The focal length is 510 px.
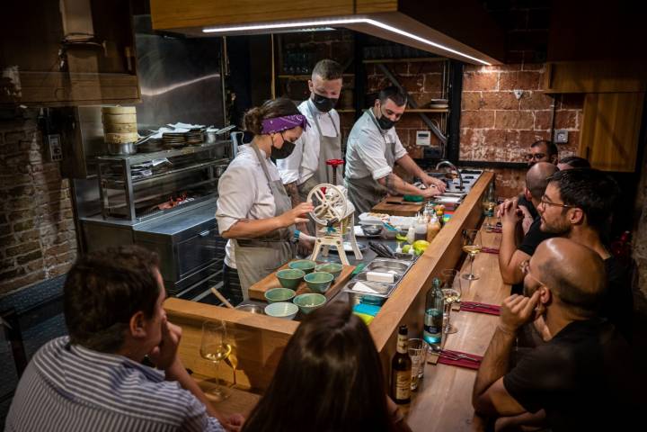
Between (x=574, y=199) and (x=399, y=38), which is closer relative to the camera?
(x=399, y=38)

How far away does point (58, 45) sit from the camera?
3.05m

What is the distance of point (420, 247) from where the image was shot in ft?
10.3

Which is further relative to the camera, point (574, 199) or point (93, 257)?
point (574, 199)

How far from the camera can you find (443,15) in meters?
2.03

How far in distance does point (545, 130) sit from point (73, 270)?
5.88m

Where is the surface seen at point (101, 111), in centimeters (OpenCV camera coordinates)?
(-199, -94, 458)

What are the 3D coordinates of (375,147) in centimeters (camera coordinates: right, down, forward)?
(50, -67, 495)

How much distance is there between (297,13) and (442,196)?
3563 mm

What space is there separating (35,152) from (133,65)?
151 centimetres

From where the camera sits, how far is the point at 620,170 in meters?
5.68

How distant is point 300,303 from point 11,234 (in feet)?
9.96

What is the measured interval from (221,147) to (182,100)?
68 cm

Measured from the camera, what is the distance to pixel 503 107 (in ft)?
20.5

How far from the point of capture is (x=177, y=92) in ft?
18.6

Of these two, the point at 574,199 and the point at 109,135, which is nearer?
the point at 574,199

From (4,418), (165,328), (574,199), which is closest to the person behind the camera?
(165,328)

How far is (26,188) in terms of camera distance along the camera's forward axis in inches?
166

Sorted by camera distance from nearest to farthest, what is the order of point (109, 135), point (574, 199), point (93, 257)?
point (93, 257) < point (574, 199) < point (109, 135)

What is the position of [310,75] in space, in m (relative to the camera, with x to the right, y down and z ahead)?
(-0.17, -1.82, 6.61)

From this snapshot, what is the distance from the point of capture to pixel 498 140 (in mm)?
6348

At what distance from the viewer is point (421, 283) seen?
2447mm

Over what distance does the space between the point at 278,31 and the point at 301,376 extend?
4.43 feet
